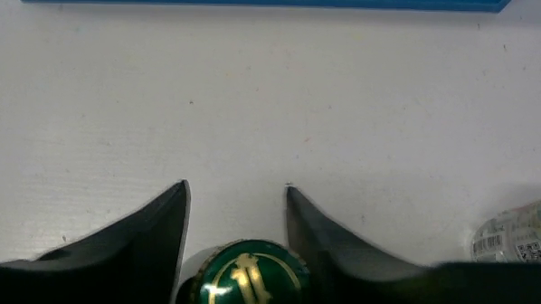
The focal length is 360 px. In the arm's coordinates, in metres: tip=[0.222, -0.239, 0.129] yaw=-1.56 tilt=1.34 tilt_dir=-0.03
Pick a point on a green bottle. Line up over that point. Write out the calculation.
Green bottle: at (244, 301)
Where the gripper would land: (213, 246)
Error right in the image ≈ -0.005 m (measured parallel to the ground, though from here the point appears right of the landing spot)
Error up in the image ≈ -0.046 m
Image right, in the arm's axes = (cos(yaw), sin(yaw)) = (cos(-1.56), sin(-1.56)) = (0.011, -1.000)
Image up, in the arm's axes = (-sin(yaw), cos(yaw)) = (1.000, 0.011)
Move = error right × image right + error up × image up = -0.005 × (0.011, -1.000) + (-0.046) × (1.000, 0.011) = (-0.046, 0.004) m
Target = tip + move = (0.222, -0.239) + (-0.046, 0.004) = (0.176, -0.235) m
Distance to move = √((-0.046)² + 0.004²) = 0.046 m
Lined up to begin with (within 0.02 m)? 0.046 ≥ 0.02, so no
